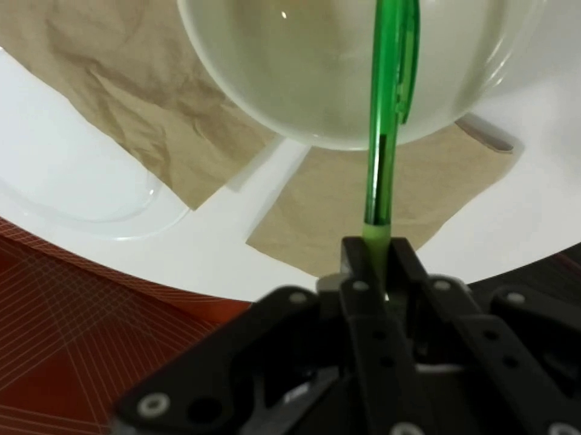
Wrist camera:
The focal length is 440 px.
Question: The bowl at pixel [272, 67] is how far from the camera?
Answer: ~20.2 centimetres

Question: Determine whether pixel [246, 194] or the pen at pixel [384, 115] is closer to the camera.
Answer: The pen at pixel [384, 115]

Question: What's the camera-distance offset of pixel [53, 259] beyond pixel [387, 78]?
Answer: ~74.6 centimetres

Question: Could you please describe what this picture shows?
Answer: A black gripper holds a green pen over a whitish bowl on a white surface, with pieces of brown paper and a clear or white rounded item nearby, and a red patterned area below.

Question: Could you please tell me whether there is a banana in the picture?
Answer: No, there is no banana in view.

